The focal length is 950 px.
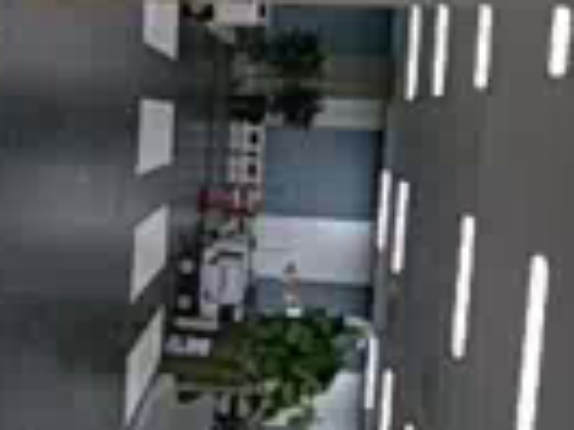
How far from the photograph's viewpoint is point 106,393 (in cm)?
602.0

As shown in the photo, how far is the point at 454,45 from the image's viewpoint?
867.2 centimetres

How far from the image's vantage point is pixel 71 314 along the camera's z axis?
16.346ft

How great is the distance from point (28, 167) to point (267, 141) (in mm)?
6504

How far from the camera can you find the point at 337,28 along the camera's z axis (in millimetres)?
10256

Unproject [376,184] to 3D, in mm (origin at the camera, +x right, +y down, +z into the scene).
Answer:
(869, -325, 10412)

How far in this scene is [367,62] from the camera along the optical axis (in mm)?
10294

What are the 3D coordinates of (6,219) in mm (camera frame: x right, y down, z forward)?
(-1133, 20, 3683)

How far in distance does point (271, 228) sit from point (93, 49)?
18.182ft

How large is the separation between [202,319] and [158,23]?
3429 millimetres

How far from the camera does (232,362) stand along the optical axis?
29.760 ft

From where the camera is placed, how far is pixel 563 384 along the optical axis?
5.993m

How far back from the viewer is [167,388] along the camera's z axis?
28.092 ft

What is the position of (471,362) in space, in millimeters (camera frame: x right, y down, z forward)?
(1428, 1200, 8193)

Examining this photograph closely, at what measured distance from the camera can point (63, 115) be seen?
4513mm
